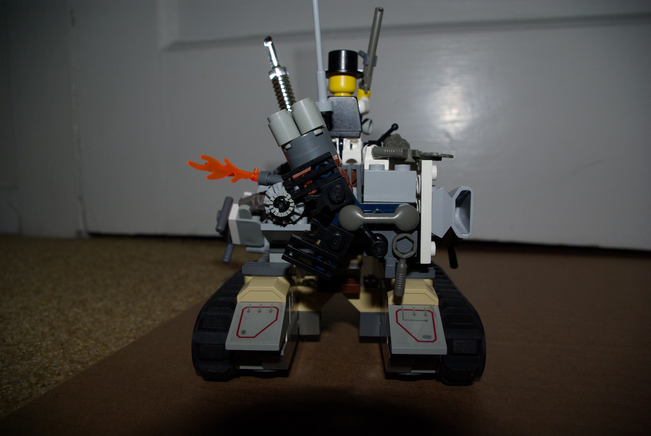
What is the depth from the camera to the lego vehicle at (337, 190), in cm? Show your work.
Edges: (382, 9), (382, 354)
True span across the view ~ 13.8 cm
Span in pixels = 354 - 9 = 345 px
Focal length ~ 490 px
Depth = focal length * true span / span in pixels = 490 * 13.8 / 345 = 19.6 cm
